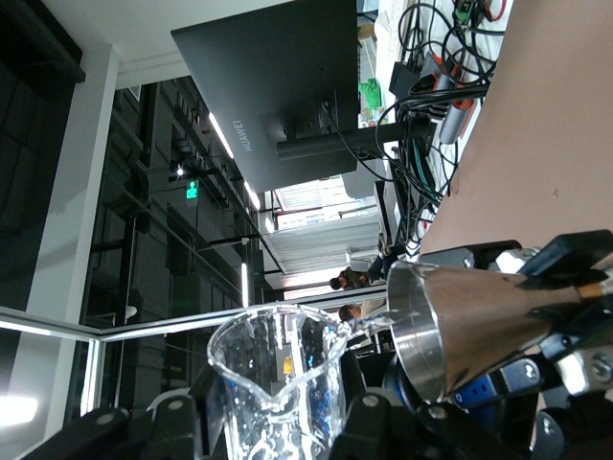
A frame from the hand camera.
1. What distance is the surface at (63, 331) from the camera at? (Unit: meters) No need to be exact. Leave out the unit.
1.16
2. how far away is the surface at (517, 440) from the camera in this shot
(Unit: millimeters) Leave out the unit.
154
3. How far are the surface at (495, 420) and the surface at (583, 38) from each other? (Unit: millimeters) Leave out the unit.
318
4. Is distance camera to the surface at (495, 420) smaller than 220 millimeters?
Yes
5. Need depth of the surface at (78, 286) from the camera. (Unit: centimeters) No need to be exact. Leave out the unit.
268
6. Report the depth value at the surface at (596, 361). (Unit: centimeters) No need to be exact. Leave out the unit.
11
